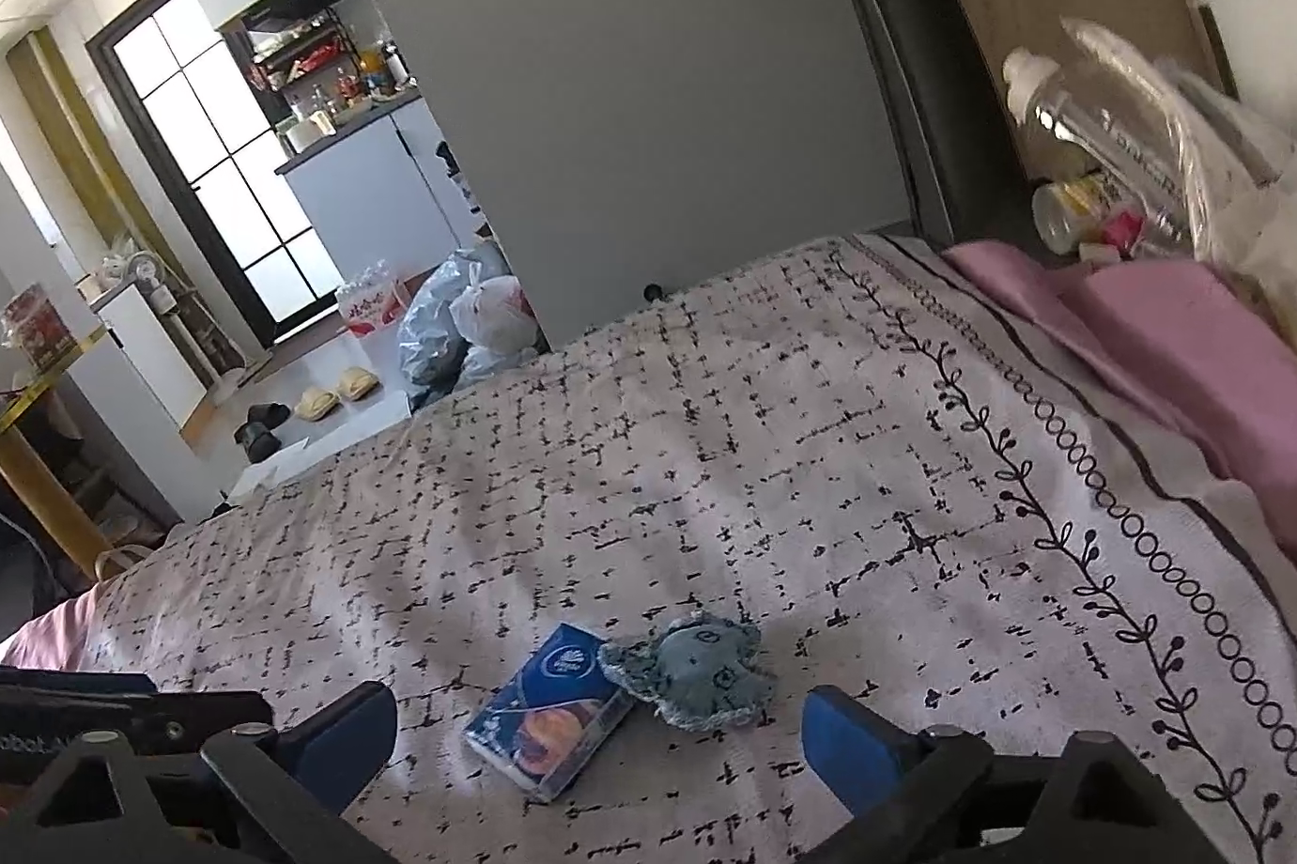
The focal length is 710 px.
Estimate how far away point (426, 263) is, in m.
2.536
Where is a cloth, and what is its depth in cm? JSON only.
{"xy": [826, 447], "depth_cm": 35.6}
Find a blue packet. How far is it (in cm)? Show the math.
Pixel: (549, 717)
Opposite edges: (501, 771), (599, 667)
Apparent size = √((599 − 501)² + (771 − 667)²) = 143 px
Physical size ≈ 6.0 cm
Distance = focal length × physical size / apparent size = 710 × 6.0 / 143 = 29.8 cm
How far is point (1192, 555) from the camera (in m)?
0.203
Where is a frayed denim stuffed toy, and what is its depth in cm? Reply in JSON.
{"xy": [701, 680], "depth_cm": 26.9}
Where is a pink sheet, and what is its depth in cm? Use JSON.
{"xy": [1165, 332], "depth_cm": 29.9}
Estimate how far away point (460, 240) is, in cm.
249.7
